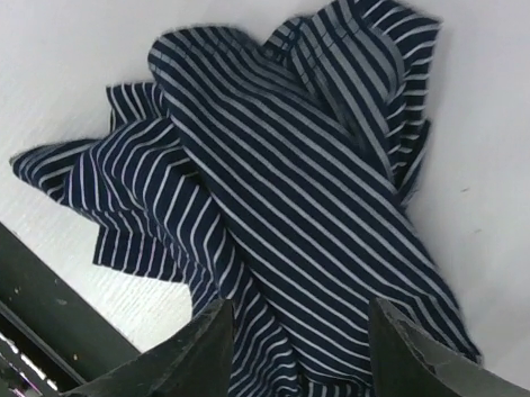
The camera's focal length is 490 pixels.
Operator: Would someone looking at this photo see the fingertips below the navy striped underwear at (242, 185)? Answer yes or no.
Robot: yes
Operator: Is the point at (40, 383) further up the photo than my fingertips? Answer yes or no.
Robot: no
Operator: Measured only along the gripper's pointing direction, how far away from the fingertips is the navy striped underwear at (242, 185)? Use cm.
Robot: 6.6 centimetres
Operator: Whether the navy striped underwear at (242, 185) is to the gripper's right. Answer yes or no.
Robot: no
